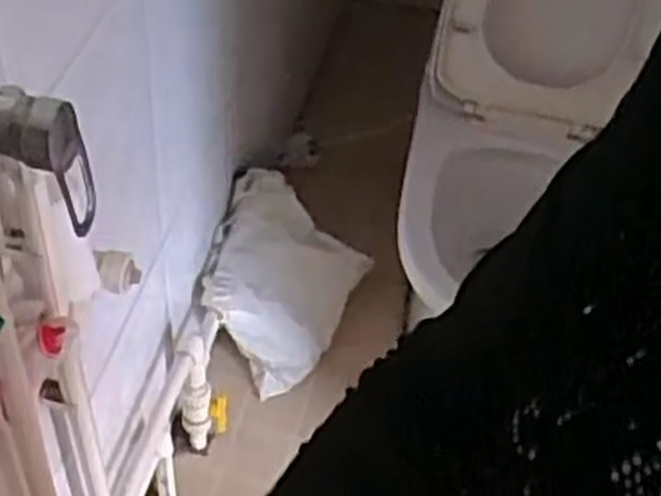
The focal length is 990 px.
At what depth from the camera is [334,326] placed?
70.97 inches

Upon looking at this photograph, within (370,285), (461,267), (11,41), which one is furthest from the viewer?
(370,285)

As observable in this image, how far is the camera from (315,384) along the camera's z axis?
69.82 inches

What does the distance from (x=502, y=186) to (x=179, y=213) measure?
53.0 cm

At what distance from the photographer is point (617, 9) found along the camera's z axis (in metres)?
1.63

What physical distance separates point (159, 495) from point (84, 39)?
2.356ft

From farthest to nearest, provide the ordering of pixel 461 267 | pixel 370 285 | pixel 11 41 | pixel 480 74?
pixel 370 285 > pixel 480 74 > pixel 461 267 > pixel 11 41

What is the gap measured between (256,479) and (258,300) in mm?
294

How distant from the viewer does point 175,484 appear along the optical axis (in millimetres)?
1503

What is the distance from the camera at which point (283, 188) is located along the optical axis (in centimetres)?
184.2

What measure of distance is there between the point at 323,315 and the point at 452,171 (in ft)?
1.18

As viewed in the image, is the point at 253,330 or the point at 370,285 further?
the point at 370,285

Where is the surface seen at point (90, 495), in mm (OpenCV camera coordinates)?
(-292, 302, 1181)

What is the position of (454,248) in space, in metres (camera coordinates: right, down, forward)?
(0.192, 0.001, 1.558)

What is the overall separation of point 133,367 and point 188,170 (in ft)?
1.08

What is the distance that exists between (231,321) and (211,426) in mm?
176

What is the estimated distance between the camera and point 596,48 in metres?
1.65

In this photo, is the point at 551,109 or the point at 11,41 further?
the point at 551,109

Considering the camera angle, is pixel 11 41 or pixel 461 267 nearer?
pixel 11 41

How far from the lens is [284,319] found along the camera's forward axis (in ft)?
5.64

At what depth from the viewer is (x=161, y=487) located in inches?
59.38

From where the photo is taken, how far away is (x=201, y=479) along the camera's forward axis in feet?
5.14

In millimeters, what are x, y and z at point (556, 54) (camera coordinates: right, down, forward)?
(366, -313, 1645)
